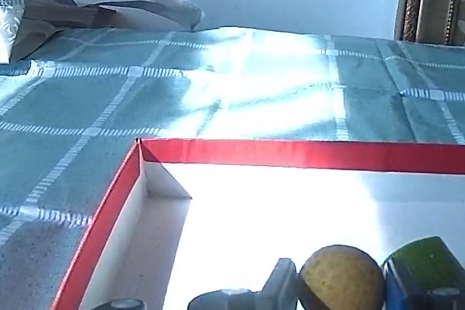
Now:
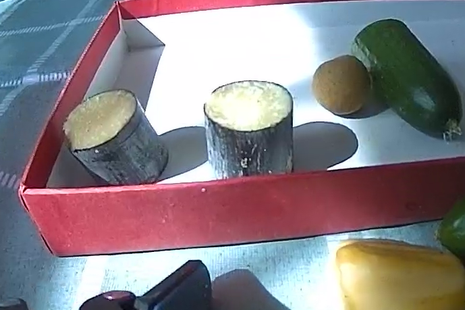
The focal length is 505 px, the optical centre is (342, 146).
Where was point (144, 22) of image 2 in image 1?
[169, 168]
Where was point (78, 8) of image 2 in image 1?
[96, 111]
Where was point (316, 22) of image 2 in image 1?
[380, 195]
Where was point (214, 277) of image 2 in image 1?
out of view
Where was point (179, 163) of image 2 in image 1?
out of view
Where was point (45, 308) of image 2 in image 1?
out of view
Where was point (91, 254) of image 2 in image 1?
out of view
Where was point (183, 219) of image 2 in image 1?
out of view
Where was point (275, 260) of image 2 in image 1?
out of view
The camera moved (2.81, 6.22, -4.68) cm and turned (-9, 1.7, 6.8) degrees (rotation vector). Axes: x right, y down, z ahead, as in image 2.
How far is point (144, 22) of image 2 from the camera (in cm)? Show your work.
In image 1: (169, 168)
Lens distortion: too large to triangulate
Depth by eye ≈ 29.8 cm
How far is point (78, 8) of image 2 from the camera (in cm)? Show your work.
In image 1: (96, 111)
Lens distortion: too large to triangulate
Depth by eye ≈ 38.1 cm
